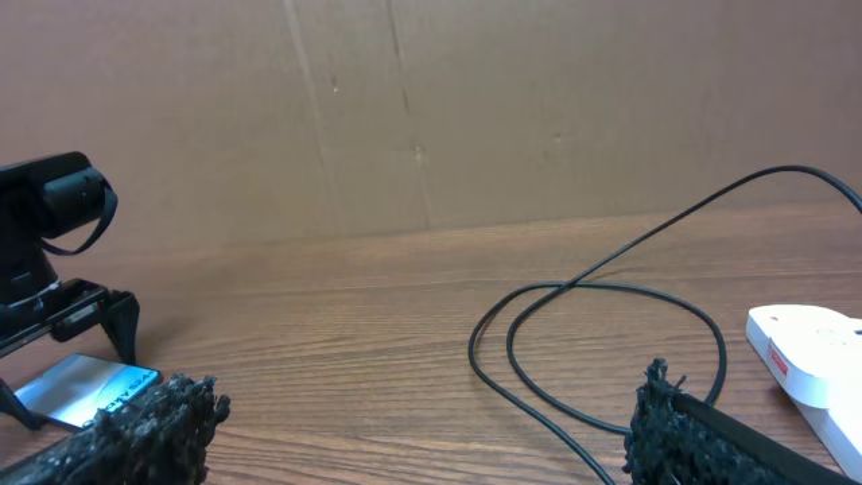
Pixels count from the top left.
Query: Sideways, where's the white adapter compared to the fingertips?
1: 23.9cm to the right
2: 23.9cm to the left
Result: 1
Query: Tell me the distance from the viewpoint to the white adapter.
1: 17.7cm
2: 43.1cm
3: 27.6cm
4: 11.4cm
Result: 3
